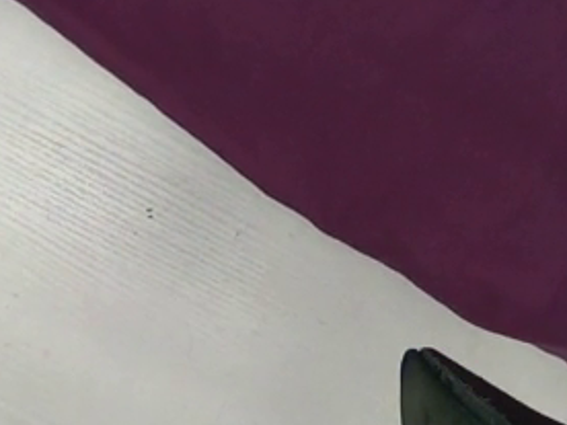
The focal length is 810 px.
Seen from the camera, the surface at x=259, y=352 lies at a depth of 0.363 m.
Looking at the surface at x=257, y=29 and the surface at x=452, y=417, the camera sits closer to the surface at x=452, y=417.
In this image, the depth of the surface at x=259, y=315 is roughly 0.358 m.
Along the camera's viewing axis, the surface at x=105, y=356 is 0.359 m out.
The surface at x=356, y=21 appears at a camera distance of 0.320 m.
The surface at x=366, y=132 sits 0.329 m from the camera.
